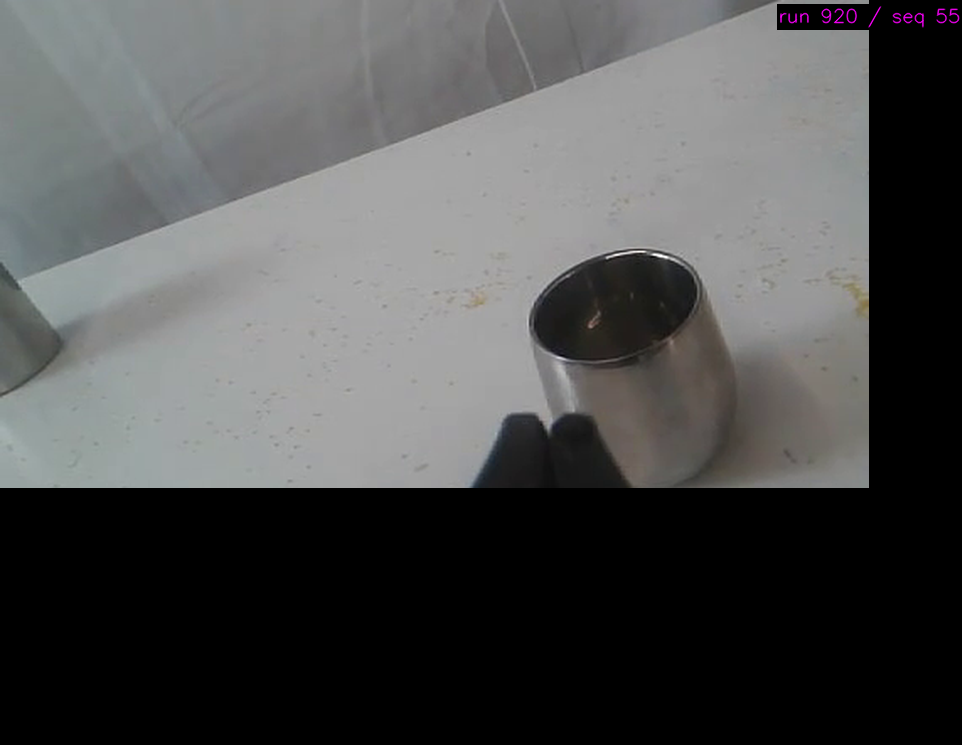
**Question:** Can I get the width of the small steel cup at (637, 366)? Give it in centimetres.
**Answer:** 7.2 cm

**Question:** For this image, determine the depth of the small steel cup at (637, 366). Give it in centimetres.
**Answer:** 28.6 cm

